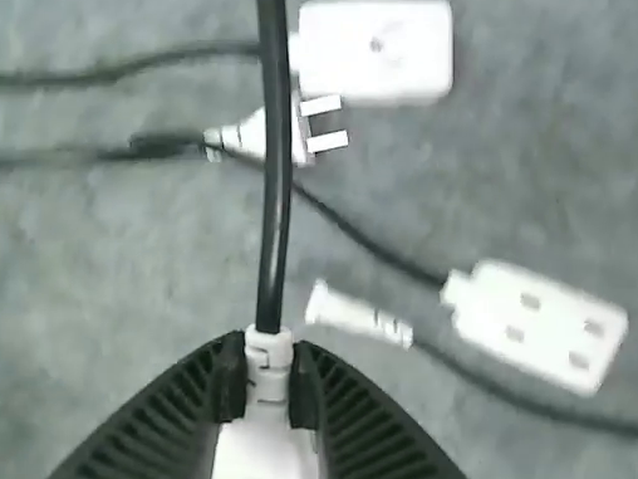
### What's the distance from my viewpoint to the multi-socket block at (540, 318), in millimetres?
191

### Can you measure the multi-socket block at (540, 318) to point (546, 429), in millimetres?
49

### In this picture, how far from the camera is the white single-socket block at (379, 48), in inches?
7.6

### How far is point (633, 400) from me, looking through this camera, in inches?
8.2

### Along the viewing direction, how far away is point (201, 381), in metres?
0.112

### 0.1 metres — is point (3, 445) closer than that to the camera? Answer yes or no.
No.

